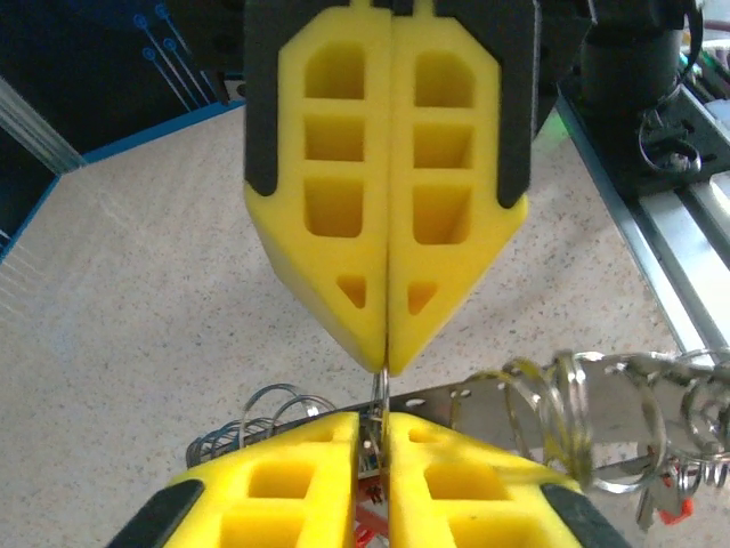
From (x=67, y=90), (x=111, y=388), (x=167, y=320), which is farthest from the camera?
(x=67, y=90)

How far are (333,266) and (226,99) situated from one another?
0.093m

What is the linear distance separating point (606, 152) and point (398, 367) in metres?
0.311

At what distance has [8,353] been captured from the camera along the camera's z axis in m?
0.451

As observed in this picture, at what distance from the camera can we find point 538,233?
0.306 metres

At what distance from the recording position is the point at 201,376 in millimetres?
337

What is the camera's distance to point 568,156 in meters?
0.339

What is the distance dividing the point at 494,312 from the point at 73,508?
1.039 feet

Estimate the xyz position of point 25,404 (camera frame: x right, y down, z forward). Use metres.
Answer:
(-0.303, 0.117, 0.392)

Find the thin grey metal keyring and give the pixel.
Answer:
(383, 389)

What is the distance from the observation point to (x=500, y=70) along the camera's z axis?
0.258 feet

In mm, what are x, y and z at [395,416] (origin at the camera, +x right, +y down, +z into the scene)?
(6, 28, 87)

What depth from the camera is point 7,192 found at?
665mm

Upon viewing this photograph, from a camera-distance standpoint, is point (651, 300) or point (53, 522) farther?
point (53, 522)

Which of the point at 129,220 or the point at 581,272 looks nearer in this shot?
the point at 581,272

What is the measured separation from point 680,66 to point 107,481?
0.524 metres

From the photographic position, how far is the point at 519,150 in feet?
0.256

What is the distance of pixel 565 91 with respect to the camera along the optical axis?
376 millimetres
